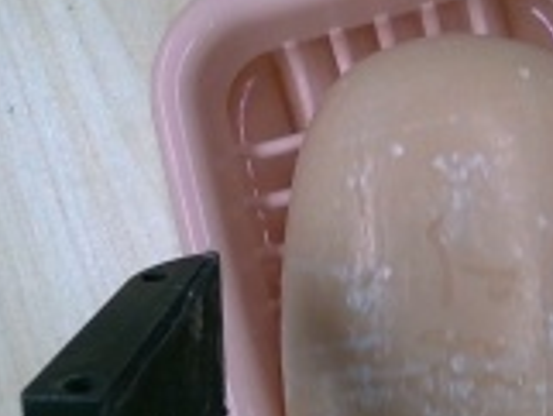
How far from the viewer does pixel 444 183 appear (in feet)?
0.366

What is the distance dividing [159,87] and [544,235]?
6.9 cm

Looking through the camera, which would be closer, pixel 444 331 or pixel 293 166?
pixel 444 331

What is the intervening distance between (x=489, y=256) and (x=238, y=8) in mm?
60

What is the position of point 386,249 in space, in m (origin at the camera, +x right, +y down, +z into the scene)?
(0.017, 0.006, 0.113)

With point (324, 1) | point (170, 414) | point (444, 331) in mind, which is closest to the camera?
point (170, 414)

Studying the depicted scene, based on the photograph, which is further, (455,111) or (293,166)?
(293,166)

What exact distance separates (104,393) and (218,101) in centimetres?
7.5

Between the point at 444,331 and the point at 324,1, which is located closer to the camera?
the point at 444,331

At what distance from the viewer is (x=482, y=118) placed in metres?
0.112

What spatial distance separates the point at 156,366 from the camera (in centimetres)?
7.4

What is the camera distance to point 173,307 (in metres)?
0.082

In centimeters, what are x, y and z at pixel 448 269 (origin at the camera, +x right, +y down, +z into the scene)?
(2.6, 0.9, 11.0)

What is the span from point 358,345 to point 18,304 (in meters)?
0.089

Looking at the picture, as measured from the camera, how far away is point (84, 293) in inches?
6.60

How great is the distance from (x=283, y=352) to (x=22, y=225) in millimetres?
77

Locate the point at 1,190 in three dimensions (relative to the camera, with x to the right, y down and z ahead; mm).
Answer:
(-59, -3, 174)

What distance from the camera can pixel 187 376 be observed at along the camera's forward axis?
81mm

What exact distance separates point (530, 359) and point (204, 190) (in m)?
0.060

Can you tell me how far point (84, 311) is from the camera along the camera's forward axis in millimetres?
167

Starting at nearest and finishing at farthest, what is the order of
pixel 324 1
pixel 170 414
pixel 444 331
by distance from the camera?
pixel 170 414
pixel 444 331
pixel 324 1

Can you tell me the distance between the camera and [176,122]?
132 millimetres

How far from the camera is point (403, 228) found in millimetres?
112
